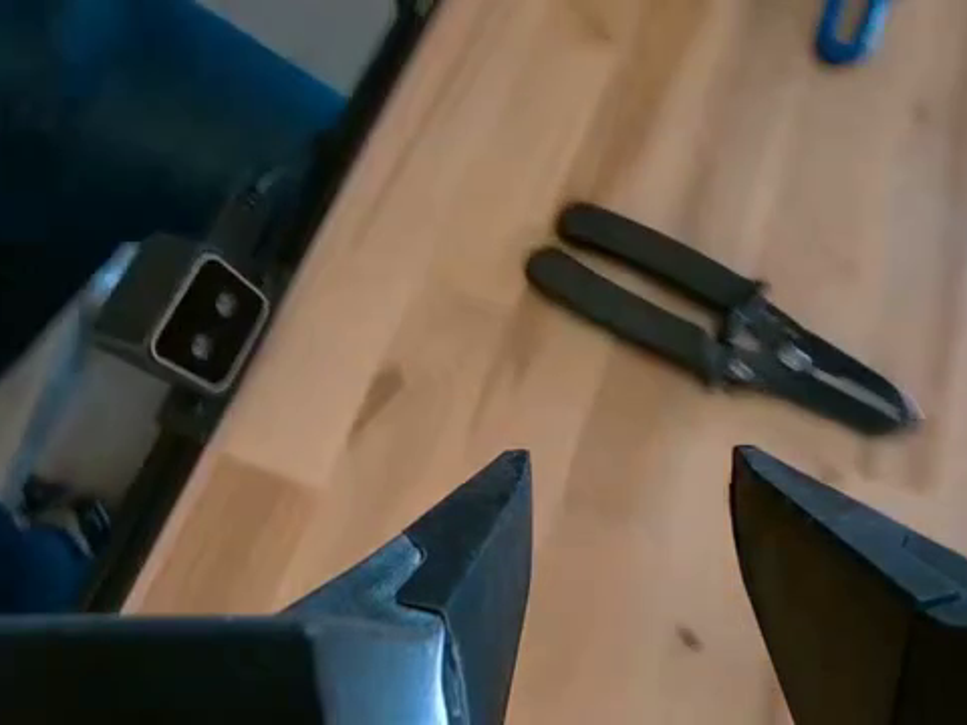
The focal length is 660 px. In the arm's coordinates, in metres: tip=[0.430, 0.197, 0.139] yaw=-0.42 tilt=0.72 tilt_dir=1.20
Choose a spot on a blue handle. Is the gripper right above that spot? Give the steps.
Blue handle: at (841, 51)
Going straight down, the gripper lands at: (622, 549)
Offset right in the image ~ 0.110 m
Offset up in the image ~ 0.230 m
Image right, in the arm's axes = (cos(yaw), sin(yaw)) = (cos(-0.42), sin(-0.42)) = (0.913, -0.408)
Image up, in the arm's axes = (-sin(yaw), cos(yaw)) = (0.408, 0.913)
Move = offset right * image right + offset up * image up = 0.110 * (0.913, -0.408) + 0.230 * (0.408, 0.913) = (0.194, 0.165) m
Target = tip + move = (0.430, 0.197) + (0.194, 0.165) = (0.624, 0.362) m
Length of the move = sqrt(0.194**2 + 0.165**2) = 0.255 m
Lined up (within 0.02 m)? 0.255 >= 0.02, so no
